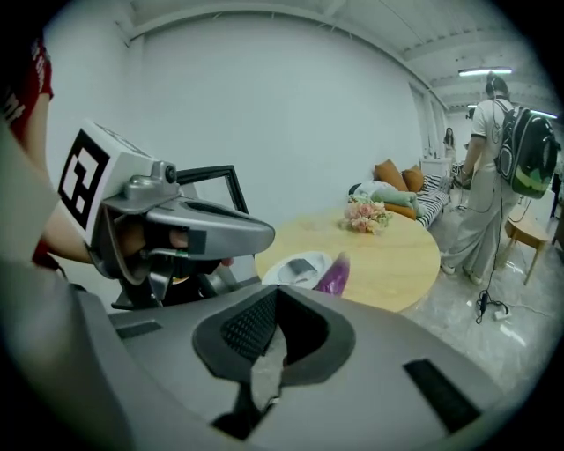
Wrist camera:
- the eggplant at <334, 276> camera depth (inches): 9.3
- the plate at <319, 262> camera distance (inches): 12.7
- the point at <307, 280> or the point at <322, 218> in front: point at <307, 280>
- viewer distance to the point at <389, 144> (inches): 51.7
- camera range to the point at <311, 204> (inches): 47.1
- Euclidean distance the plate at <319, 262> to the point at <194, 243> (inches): 11.7
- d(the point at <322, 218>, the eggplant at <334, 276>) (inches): 15.1
